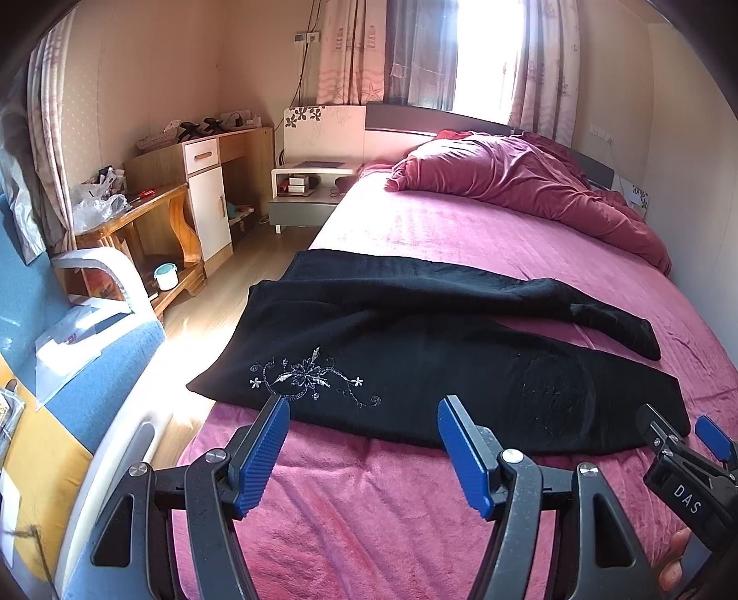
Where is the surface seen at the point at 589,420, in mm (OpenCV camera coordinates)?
(302, 130, 270)

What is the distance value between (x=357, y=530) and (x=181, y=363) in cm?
98.7

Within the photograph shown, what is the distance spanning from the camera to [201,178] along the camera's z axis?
109.7 cm

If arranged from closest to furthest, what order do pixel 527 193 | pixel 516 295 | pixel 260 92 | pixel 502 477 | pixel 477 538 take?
pixel 502 477 → pixel 477 538 → pixel 516 295 → pixel 527 193 → pixel 260 92

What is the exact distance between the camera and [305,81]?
1.419 metres

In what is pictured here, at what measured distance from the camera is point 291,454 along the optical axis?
259mm

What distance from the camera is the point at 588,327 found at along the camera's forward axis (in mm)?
412

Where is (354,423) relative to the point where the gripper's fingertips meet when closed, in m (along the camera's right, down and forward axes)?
(-0.008, 0.071, 0.151)

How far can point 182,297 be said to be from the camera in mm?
1223

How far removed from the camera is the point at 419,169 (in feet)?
3.262

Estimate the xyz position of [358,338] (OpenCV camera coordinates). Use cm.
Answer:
(-0.5, 2.2, 37.3)

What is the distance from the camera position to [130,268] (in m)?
0.564

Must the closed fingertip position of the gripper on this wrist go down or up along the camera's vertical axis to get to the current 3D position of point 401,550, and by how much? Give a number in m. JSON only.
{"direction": "down", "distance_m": 0.164}

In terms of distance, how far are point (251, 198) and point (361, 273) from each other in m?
1.919

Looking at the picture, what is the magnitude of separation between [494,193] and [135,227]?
1815 millimetres

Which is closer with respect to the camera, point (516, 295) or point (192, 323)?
point (516, 295)

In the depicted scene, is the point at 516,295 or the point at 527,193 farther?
the point at 527,193

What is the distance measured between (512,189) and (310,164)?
1.247 m

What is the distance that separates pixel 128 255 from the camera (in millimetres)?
903

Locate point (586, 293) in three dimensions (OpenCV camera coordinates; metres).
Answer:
(0.539, -0.069, 0.521)

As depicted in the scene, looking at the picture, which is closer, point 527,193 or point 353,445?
point 353,445

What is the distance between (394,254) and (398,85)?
1.609 meters

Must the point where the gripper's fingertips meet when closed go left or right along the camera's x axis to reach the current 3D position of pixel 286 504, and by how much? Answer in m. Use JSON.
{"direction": "left", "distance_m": 0.070}

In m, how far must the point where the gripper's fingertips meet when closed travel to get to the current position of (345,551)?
0.171

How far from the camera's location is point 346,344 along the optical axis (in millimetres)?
364

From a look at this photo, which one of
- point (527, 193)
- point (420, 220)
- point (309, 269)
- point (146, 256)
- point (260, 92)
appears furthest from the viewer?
point (260, 92)

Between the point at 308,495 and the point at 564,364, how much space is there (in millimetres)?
379
